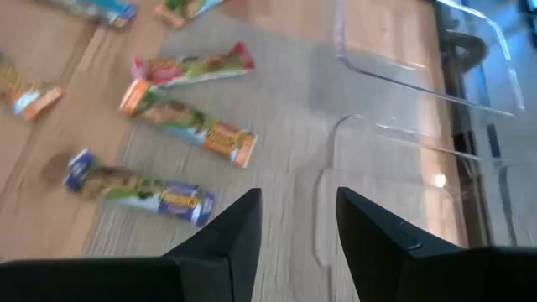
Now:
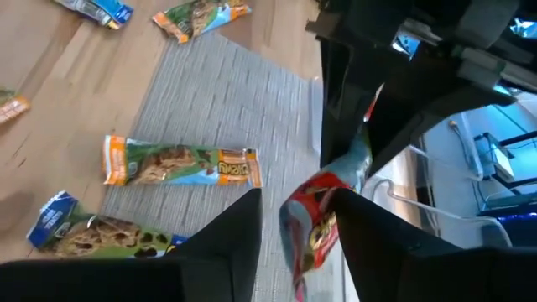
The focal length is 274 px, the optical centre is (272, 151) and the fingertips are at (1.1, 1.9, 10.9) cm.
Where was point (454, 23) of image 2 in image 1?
out of view
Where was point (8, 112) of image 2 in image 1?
[49, 97]
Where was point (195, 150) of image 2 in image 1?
[194, 111]
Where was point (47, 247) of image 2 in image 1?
[78, 189]
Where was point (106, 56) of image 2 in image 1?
[118, 47]
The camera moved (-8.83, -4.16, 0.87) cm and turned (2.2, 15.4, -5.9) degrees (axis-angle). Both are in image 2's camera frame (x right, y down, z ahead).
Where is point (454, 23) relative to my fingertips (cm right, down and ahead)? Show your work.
Match in image 1: out of view, so can't triangulate
Depth by eye ≈ 10.6 cm
Right of the camera = (x - centre x) × depth / focal length = (454 - 272) × 10.6 / 274 = 7.0 cm
Down from the camera = (y - centre y) × depth / focal length = (23 - 151) × 10.6 / 274 = -5.0 cm
From the fingertips = (right, down, depth) - fingertips = (7.0, -5.0, 10.6) - (1.1, 1.9, 10.9) = (5.9, -6.9, -0.3) cm
Would closing now pinch that exact spot? no
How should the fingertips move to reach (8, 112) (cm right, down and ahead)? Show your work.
Match in image 1: (49, 97)
Lens distortion: small
Corrected for the turn = (49, 97) rotated by (-2.2, -15.4, 5.9) degrees = (-99, 58)
Disparity in x = -99 - 8 = -107 px
Pixels from centre = -99 - 272 = -371 px
Depth = (focal length × move right - pixels from centre × move ahead) / disparity = (274 × (-8.83) - (-371) × 0.87) / (-107) = (-2419.42 - (-322.77)) / (-107) = -2096.65 / (-107) = 19.6 cm
Right of the camera ≈ -19.2 cm
Down from the camera ≈ -2.8 cm
From the fingertips = (right, down, depth) - fingertips = (-19.2, -2.8, 19.6) - (1.1, 1.9, 10.9) = (-20.3, -4.7, 8.7) cm
Would closing now pinch that exact spot? no
